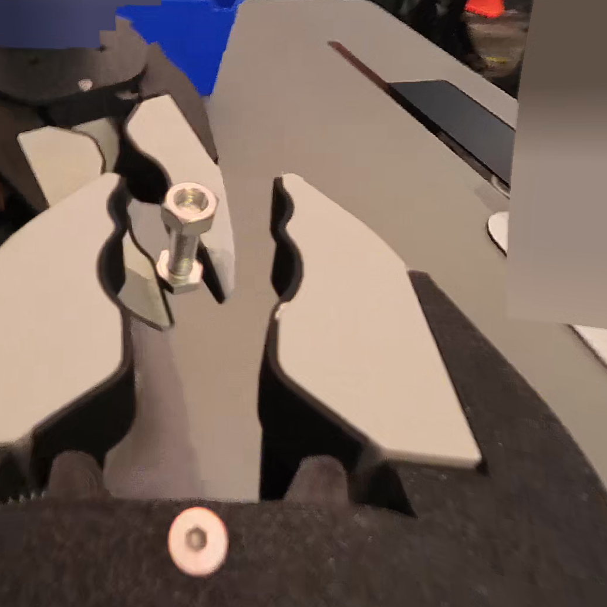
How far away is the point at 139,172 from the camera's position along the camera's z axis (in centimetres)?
18.3

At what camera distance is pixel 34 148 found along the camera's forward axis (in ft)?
0.51

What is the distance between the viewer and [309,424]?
74 mm

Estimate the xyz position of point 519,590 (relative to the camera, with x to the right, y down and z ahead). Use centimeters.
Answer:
(2.1, 2.8, 6.2)

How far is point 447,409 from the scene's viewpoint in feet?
0.25

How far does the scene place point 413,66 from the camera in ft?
2.06

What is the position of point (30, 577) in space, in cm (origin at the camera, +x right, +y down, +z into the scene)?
(-2.7, 2.6, 4.7)

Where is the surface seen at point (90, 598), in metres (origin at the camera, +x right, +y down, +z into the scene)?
(-0.021, 0.027, 0.048)

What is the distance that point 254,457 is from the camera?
26.0 cm

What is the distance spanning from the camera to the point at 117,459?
235 mm

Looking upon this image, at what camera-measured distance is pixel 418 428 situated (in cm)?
7.4

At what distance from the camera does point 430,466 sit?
2.77 inches
